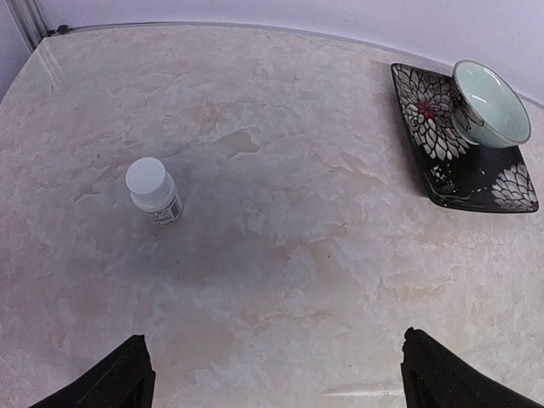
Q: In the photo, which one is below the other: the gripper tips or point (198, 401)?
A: In the photo, point (198, 401) is below the gripper tips.
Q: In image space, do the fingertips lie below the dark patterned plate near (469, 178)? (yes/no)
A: Yes.
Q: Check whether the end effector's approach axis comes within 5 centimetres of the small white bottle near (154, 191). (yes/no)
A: no
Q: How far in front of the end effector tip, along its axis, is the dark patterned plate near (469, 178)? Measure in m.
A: Looks like 0.206 metres.
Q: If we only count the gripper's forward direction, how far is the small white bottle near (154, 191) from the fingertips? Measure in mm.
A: I'd say 108 millimetres.
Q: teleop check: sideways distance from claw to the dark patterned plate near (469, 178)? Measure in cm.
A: Looks like 21.9 centimetres right.
